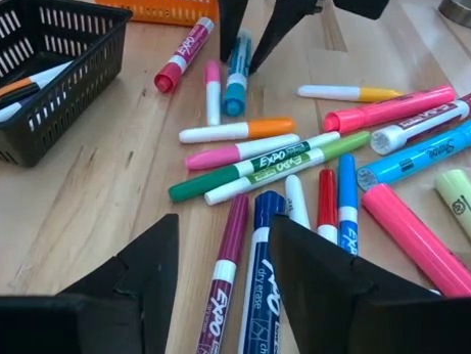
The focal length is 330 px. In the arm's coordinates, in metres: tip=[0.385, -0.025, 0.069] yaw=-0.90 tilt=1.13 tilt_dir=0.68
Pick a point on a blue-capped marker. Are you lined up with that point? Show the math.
Blue-capped marker: at (413, 159)
Spot straight below the gripper: (219, 312)
Error right in the picture ≈ 0.133 m
Error up in the picture ≈ 0.098 m
Picture right, in the arm's axes = (cos(yaw), sin(yaw)) = (cos(-0.90), sin(-0.90)) = (0.622, -0.783)
Picture up, in the arm's axes = (-sin(yaw), cos(yaw)) = (0.783, 0.622)
Move = error right × picture right + error up × picture up = 0.133 × (0.622, -0.783) + 0.098 × (0.783, 0.622) = (0.159, -0.043) m
New position = tip + move = (0.385, -0.025) + (0.159, -0.043) = (0.544, -0.068) m
Distance to move = √(0.159² + (-0.043)²) = 0.165 m
Lined up (within 0.02 m)? 0.165 ≥ 0.02, so no
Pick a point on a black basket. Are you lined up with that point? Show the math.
Black basket: at (38, 31)
Spot straight below the gripper: (219, 312)
Error right in the picture ≈ -0.157 m
Error up in the picture ≈ 0.240 m
Picture right, in the arm's axes = (cos(yaw), sin(yaw)) = (cos(-0.90), sin(-0.90)) = (0.622, -0.783)
Picture up, in the arm's axes = (-sin(yaw), cos(yaw)) = (0.783, 0.622)
Move = error right × picture right + error up × picture up = -0.157 × (0.622, -0.783) + 0.240 × (0.783, 0.622) = (0.090, 0.272) m
New position = tip + move = (0.385, -0.025) + (0.090, 0.272) = (0.475, 0.247) m
Distance to move = √(0.090² + 0.272²) = 0.287 m
Lined up (within 0.02 m)? 0.287 ≥ 0.02, so no
